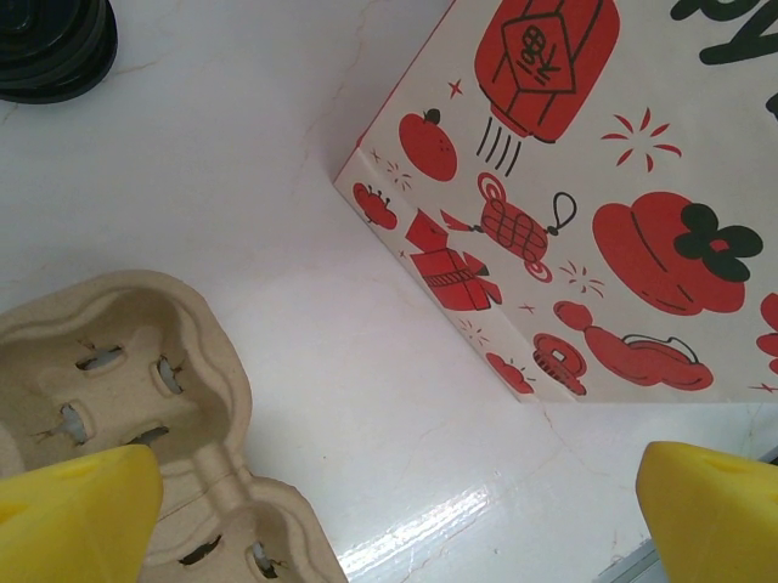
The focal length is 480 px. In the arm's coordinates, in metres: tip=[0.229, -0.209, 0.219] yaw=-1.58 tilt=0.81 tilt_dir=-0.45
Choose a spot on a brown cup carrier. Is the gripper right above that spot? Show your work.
Brown cup carrier: at (119, 358)
Going straight down, the gripper lands at: (251, 438)
Offset right in the picture ≈ -0.070 m
Offset up in the picture ≈ 0.040 m
Picture right, in the arm's axes = (cos(yaw), sin(yaw)) = (cos(-1.58), sin(-1.58)) = (-0.009, -1.000)
Picture up, in the arm's axes = (-sin(yaw), cos(yaw)) = (1.000, -0.009)
Move = offset right × picture right + offset up × picture up = -0.070 × (-0.009, -1.000) + 0.040 × (1.000, -0.009) = (0.041, 0.070) m
New position = tip + move = (0.229, -0.209) + (0.041, 0.070) = (0.270, -0.139) m
Distance to move = √(0.041² + 0.070²) = 0.081 m
Lined up (within 0.02 m)? 0.081 ≥ 0.02, so no
